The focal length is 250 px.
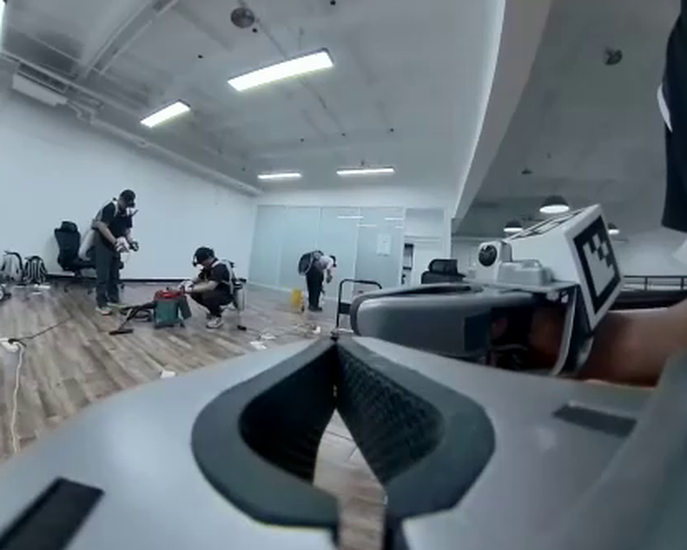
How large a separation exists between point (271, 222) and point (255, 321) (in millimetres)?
3896

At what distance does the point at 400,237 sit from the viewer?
6009 millimetres

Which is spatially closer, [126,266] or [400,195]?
[126,266]

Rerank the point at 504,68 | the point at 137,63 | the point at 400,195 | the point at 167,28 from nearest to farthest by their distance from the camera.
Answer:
the point at 504,68 → the point at 167,28 → the point at 137,63 → the point at 400,195

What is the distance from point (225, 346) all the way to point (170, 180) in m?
4.388

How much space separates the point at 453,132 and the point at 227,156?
547.1 centimetres

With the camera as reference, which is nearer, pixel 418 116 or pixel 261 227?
pixel 418 116

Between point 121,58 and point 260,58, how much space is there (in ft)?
7.667

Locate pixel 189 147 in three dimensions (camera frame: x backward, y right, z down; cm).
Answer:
(-444.6, -347.8, -270.1)

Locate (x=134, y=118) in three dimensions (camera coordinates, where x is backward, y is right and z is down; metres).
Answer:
(-3.157, -3.999, -2.755)

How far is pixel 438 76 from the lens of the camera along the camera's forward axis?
282.9 cm

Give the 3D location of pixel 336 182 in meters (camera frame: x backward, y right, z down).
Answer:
(-6.376, -0.185, -2.484)

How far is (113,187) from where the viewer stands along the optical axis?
3.541 m

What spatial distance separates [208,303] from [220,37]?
12.075 ft

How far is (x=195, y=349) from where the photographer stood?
244.2cm

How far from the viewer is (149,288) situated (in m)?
4.392

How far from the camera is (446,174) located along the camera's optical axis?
5.859 metres

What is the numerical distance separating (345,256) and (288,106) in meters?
3.818

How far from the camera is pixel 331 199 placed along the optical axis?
643.5 centimetres

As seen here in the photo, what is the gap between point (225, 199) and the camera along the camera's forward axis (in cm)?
624.9

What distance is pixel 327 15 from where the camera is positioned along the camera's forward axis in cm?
185.3

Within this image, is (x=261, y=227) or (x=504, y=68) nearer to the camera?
(x=504, y=68)

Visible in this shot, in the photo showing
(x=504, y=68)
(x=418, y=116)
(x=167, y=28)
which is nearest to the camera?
(x=504, y=68)
